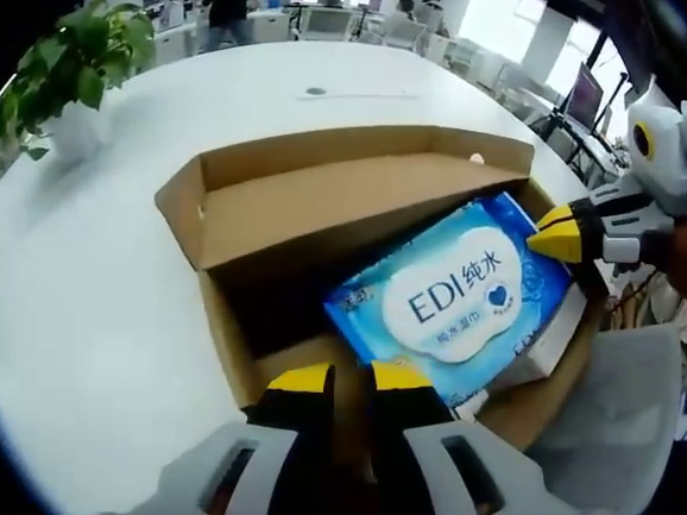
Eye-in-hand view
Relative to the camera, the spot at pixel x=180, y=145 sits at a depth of 275 millimetres.
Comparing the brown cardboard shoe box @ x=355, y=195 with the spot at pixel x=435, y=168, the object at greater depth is the spot at pixel x=435, y=168.
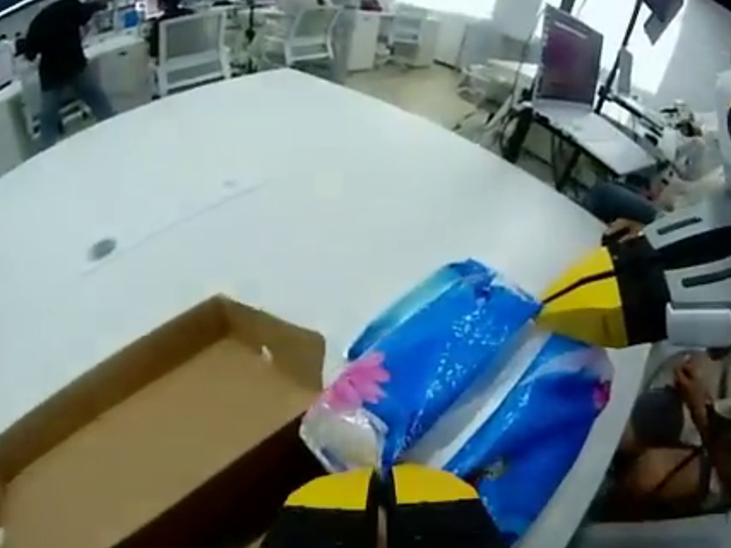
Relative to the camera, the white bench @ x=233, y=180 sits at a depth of 517 millimetres.
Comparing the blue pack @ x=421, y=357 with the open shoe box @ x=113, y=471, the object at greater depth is the open shoe box.
